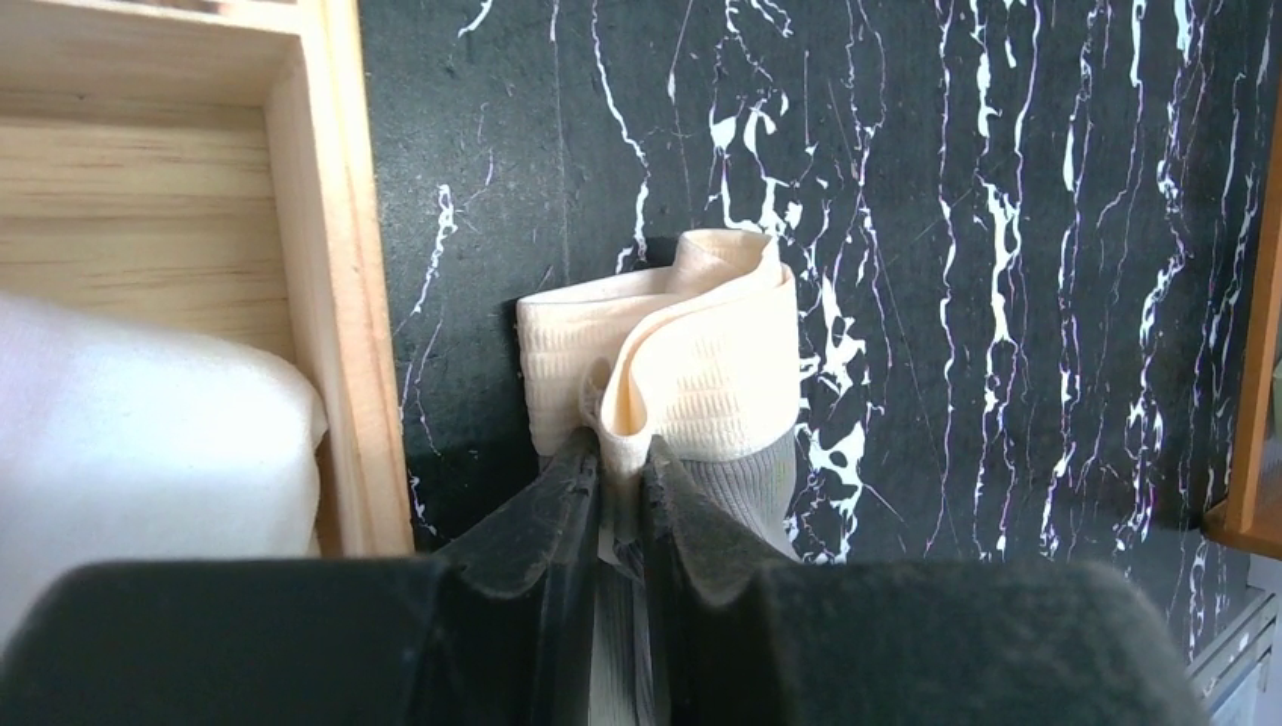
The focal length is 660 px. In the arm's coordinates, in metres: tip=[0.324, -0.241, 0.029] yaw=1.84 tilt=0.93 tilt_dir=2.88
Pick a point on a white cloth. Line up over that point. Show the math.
White cloth: at (162, 422)
Going straight down, the gripper lands at: (584, 434)
Error right in the image ~ -0.084 m
Error up in the image ~ 0.018 m
Image right, in the arm's axes = (cos(yaw), sin(yaw)) = (cos(1.84), sin(1.84)) = (-0.266, 0.964)
Image up, in the arm's axes = (-sin(yaw), cos(yaw)) = (-0.964, -0.266)
Move = error right * image right + error up * image up = -0.084 * (-0.266, 0.964) + 0.018 * (-0.964, -0.266) = (0.005, -0.086) m
New position = tip + move = (0.324, -0.241) + (0.005, -0.086) = (0.329, -0.327) m
Distance to move = sqrt(0.005**2 + (-0.086)**2) = 0.086 m
Lined up already (within 0.02 m)? 0.086 >= 0.02, so no
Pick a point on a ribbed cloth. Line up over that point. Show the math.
Ribbed cloth: at (656, 347)
Going straight down, the gripper lands at: (584, 434)
Error right in the image ~ 0.001 m
Error up in the image ~ 0.024 m
Image right, in the arm's axes = (cos(yaw), sin(yaw)) = (cos(1.84), sin(1.84)) = (-0.266, 0.964)
Image up, in the arm's axes = (-sin(yaw), cos(yaw)) = (-0.964, -0.266)
Move = error right * image right + error up * image up = 0.001 * (-0.266, 0.964) + 0.024 * (-0.964, -0.266) = (-0.023, -0.005) m
New position = tip + move = (0.324, -0.241) + (-0.023, -0.005) = (0.301, -0.246) m
Distance to move = sqrt((-0.023)**2 + (-0.005)**2) = 0.024 m
Lined up already (within 0.02 m)? 0.024 >= 0.02, so no
